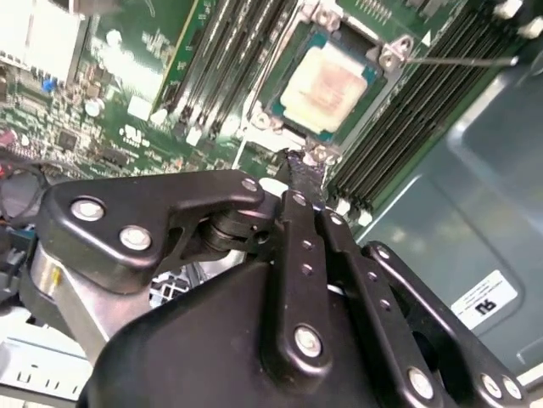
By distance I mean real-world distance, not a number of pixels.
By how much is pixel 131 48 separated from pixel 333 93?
12.2 cm

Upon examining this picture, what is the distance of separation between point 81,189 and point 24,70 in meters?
0.18

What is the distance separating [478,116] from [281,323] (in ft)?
0.71

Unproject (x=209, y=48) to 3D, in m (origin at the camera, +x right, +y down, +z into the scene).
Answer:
(-0.035, -0.088, 0.193)

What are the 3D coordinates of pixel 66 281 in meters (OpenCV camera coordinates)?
(-0.042, 0.016, 0.068)

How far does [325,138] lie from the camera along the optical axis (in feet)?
0.73

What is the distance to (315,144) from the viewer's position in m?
0.23

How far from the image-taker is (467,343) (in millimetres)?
92

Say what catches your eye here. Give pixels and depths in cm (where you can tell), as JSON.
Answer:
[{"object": "cpu", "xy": [327, 85], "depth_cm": 20.1}, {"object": "thin wire lever", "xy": [452, 61]}]

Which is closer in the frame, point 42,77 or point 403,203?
point 42,77

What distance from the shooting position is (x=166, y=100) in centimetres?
19.3

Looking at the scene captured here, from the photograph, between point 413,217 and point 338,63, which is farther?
point 413,217

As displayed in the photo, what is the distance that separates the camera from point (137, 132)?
224 mm

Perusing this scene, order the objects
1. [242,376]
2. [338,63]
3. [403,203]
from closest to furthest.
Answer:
1. [242,376]
2. [338,63]
3. [403,203]

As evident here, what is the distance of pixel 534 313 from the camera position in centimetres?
13.8

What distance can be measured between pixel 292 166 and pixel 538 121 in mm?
135

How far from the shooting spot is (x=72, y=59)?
0.19 metres

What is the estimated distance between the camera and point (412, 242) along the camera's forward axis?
21.7 cm
